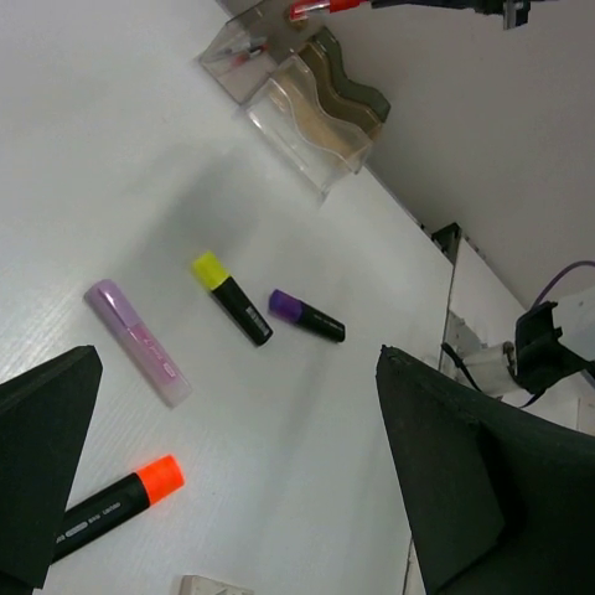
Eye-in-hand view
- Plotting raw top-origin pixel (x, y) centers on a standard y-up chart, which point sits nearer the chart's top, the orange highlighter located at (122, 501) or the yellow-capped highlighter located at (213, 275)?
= the orange highlighter
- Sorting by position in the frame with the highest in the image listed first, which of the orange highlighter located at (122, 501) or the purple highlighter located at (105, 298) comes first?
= the purple highlighter
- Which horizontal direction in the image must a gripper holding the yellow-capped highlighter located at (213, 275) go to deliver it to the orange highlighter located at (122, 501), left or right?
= left
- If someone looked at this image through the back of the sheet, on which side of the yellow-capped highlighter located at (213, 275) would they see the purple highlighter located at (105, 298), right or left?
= right
